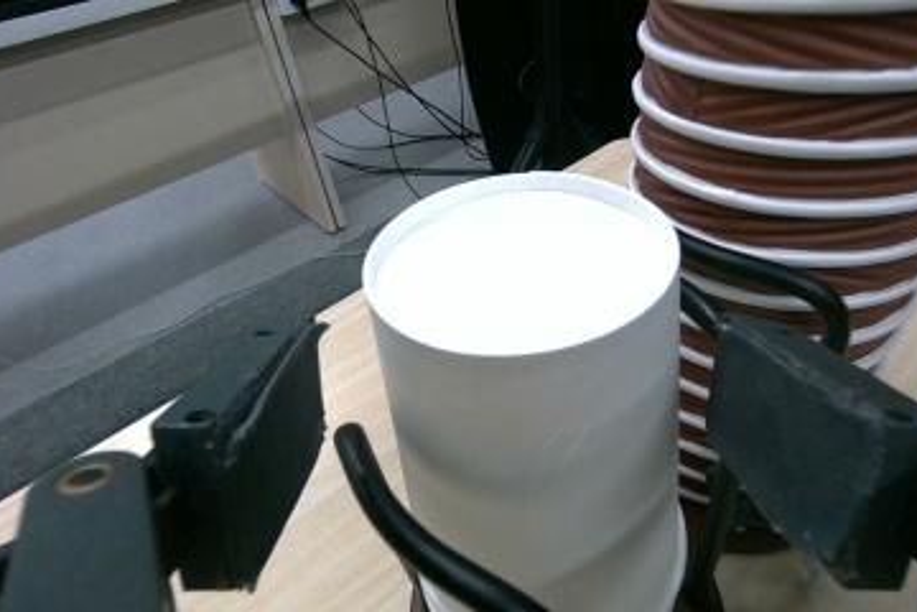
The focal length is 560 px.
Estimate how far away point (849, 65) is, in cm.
10.8
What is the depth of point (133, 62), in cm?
112.4
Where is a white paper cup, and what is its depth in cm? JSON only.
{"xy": [520, 269], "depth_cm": 9.0}
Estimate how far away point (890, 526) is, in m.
0.069
